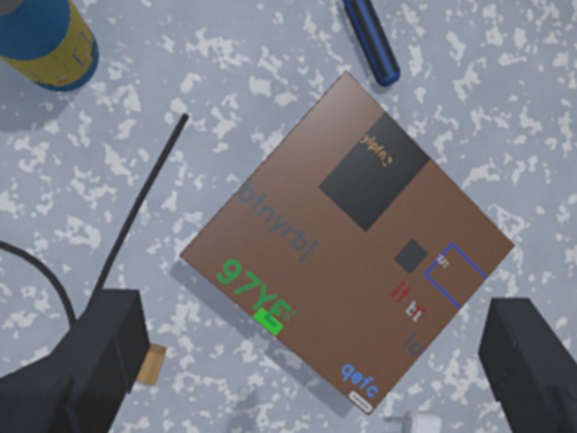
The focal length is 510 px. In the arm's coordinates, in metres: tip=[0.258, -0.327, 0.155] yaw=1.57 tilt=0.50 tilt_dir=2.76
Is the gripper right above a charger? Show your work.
Charger: pixel (419, 429)
Where the gripper would land: (255, 260)
Offset right in the picture: about 0.122 m
Offset up in the picture: about -0.125 m
Picture right, in the arm's axes = (cos(yaw), sin(yaw)) = (cos(1.57), sin(1.57)) = (0.001, 1.000)
Picture up, in the arm's axes = (-sin(yaw), cos(yaw)) = (-1.000, 0.001)
Move = offset right * picture right + offset up * picture up = 0.122 * (0.001, 1.000) + (-0.125) * (-1.000, 0.001) = (0.125, 0.122) m
Target = tip + move = (0.258, -0.327) + (0.125, 0.122) = (0.383, -0.205) m
Length of the move = sqrt(0.125^2 + 0.122^2) = 0.175 m
Lined up (within 0.02 m)? 0.175 >= 0.02, so no
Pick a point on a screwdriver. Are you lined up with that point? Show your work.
Screwdriver: pixel (361, 11)
Where the gripper would land: (255, 260)
Offset right in the picture: about 0.071 m
Offset up in the picture: about 0.162 m
Picture right, in the arm's axes = (cos(yaw), sin(yaw)) = (cos(1.57), sin(1.57)) = (0.001, 1.000)
Picture up, in the arm's axes = (-sin(yaw), cos(yaw)) = (-1.000, 0.001)
Move = offset right * picture right + offset up * picture up = 0.071 * (0.001, 1.000) + 0.162 * (-1.000, 0.001) = (-0.162, 0.071) m
Target = tip + move = (0.258, -0.327) + (-0.162, 0.071) = (0.096, -0.256) m
Length of the move = sqrt((-0.162)^2 + 0.071^2) = 0.177 m
Lined up (within 0.02 m)? 0.177 >= 0.02, so no
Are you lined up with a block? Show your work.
Block: pixel (152, 365)
Where the gripper would land: (255, 260)
Offset right in the picture: about -0.064 m
Offset up in the picture: about -0.069 m
Picture right, in the arm's axes = (cos(yaw), sin(yaw)) = (cos(1.57), sin(1.57)) = (0.001, 1.000)
Picture up, in the arm's axes = (-sin(yaw), cos(yaw)) = (-1.000, 0.001)
Move = offset right * picture right + offset up * picture up = -0.064 * (0.001, 1.000) + (-0.069) * (-1.000, 0.001) = (0.069, -0.064) m
Target = tip + move = (0.258, -0.327) + (0.069, -0.064) = (0.327, -0.391) m
Length of the move = sqrt(0.069^2 + (-0.064)^2) = 0.094 m
Lined up (within 0.02 m)? 0.094 >= 0.02, so no
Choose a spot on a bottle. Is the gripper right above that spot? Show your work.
Bottle: pixel (17, 9)
Where the gripper would land: (255, 260)
Offset right in the picture: about -0.110 m
Offset up in the picture: about 0.116 m
Picture right, in the arm's axes = (cos(yaw), sin(yaw)) = (cos(1.57), sin(1.57)) = (0.001, 1.000)
Picture up, in the arm's axes = (-sin(yaw), cos(yaw)) = (-1.000, 0.001)
Move = offset right * picture right + offset up * picture up = -0.110 * (0.001, 1.000) + 0.116 * (-1.000, 0.001) = (-0.116, -0.110) m
Target = tip + move = (0.258, -0.327) + (-0.116, -0.110) = (0.142, -0.437) m
Length of the move = sqrt((-0.116)^2 + (-0.110)^2) = 0.160 m
Lined up (within 0.02 m)? 0.160 >= 0.02, so no
